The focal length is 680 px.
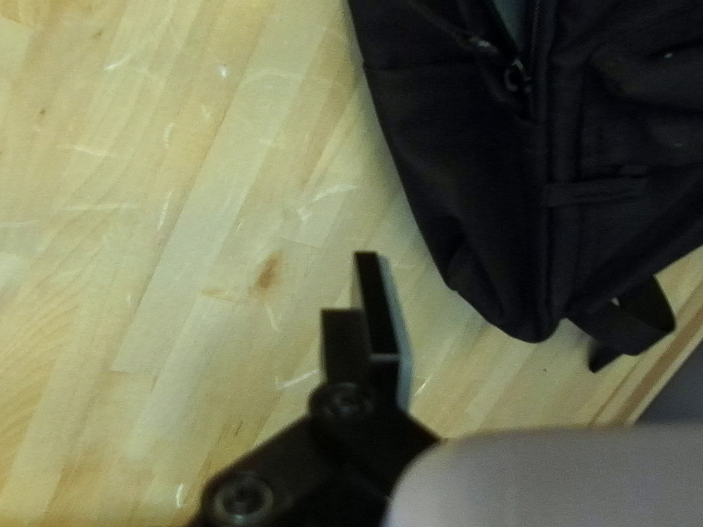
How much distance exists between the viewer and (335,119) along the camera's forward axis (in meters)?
0.331

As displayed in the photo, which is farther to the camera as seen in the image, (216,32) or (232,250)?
(232,250)

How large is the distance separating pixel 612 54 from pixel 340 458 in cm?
26.5

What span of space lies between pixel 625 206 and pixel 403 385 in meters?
0.294

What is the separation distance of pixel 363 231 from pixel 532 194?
0.090 metres

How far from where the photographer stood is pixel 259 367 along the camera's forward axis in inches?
15.55

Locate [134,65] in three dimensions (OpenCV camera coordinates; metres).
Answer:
(-0.088, -0.080, 0.271)

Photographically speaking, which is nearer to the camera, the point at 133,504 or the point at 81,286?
the point at 81,286

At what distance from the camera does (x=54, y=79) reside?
0.259 m

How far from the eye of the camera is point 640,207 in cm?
38.1

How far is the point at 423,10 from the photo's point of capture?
0.952 ft

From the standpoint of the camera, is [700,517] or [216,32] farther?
[216,32]

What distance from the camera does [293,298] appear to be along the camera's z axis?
0.380 metres

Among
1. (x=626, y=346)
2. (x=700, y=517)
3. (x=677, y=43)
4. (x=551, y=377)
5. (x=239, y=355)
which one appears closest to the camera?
(x=700, y=517)

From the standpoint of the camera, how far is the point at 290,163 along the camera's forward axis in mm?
331

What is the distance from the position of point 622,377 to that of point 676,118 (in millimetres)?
331

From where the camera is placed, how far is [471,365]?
49.5 cm

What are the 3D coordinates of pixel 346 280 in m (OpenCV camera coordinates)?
(-0.003, 0.010, 0.392)

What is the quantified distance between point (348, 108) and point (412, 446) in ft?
0.822

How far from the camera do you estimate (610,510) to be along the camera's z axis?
79 millimetres

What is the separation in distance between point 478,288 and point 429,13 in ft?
0.538

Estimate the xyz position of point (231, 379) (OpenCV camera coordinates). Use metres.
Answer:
(-0.070, 0.067, 0.389)

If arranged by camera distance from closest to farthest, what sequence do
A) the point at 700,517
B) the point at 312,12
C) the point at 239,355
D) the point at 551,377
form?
1. the point at 700,517
2. the point at 312,12
3. the point at 239,355
4. the point at 551,377
